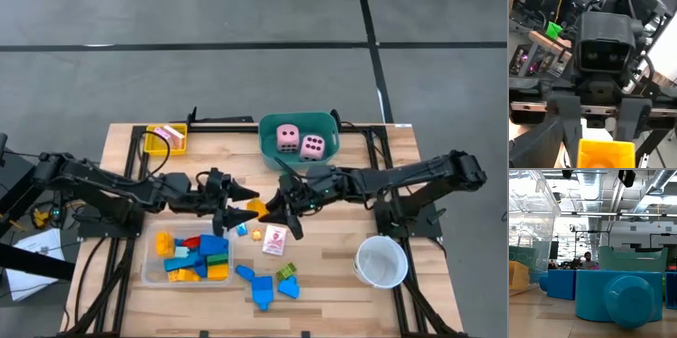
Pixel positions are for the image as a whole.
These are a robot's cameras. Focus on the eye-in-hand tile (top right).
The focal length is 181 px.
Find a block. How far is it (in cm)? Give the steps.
Pixel: (604, 164)
Edge pixels: (577, 165), (634, 165)
Apparent span = 634 - 577 = 57 px
Physical span: about 3.2 cm
Distance = focal length * physical span / apparent span = 181 * 3.2 / 57 = 10.2 cm
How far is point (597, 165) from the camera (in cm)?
10.2
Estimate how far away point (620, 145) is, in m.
0.104
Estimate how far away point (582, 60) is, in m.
0.164
